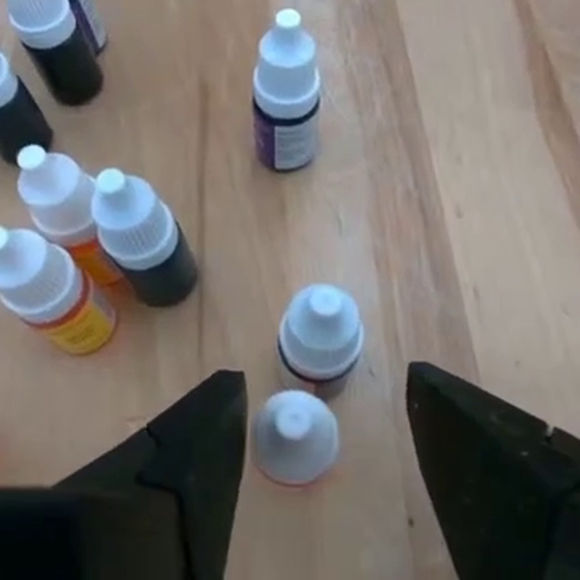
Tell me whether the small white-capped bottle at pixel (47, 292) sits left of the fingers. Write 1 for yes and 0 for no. 1
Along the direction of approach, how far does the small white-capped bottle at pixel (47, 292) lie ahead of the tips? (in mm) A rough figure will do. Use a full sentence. Looking down the gripper's axis, the fingertips are behind the small white-capped bottle at pixel (47, 292) by 12 millimeters.
